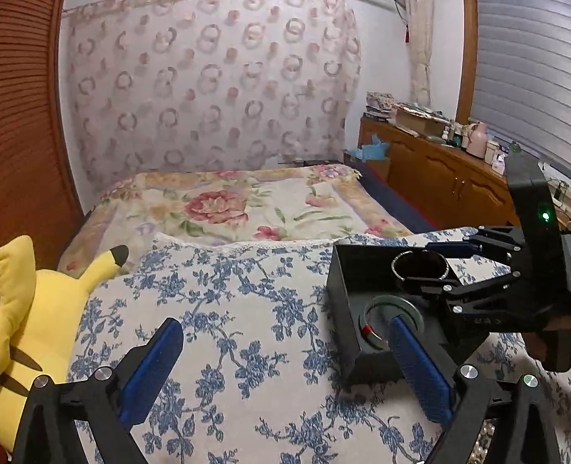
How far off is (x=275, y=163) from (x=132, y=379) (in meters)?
2.135

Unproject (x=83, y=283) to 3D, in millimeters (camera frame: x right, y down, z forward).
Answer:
(-405, 97, 388)

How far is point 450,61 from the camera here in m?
1.392

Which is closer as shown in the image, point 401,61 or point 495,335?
point 495,335

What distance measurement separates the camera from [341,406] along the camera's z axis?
16.7 cm

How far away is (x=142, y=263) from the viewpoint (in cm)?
55.4

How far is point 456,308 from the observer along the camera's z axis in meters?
0.148

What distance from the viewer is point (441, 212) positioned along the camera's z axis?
56.43 inches

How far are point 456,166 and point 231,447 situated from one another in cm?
166.1

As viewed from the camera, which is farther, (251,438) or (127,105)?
(127,105)

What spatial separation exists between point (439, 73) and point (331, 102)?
99.3cm

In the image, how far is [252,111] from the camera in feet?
5.923

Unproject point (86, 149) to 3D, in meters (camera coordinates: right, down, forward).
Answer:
(-1.540, -0.668, 1.476)

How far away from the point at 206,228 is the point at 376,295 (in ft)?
2.369

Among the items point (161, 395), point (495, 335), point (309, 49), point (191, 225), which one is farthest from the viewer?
point (309, 49)

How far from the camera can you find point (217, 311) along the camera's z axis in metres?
0.247

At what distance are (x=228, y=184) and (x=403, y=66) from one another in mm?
2040

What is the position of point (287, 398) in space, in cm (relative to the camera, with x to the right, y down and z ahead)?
(0.1, 13.2, 17.3)

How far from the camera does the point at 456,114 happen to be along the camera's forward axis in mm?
1514

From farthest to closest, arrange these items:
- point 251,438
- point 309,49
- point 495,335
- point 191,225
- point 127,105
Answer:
1. point 309,49
2. point 127,105
3. point 191,225
4. point 495,335
5. point 251,438

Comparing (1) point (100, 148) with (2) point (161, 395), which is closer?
(2) point (161, 395)

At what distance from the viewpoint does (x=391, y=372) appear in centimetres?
17.3

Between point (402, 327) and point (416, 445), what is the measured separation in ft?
0.465
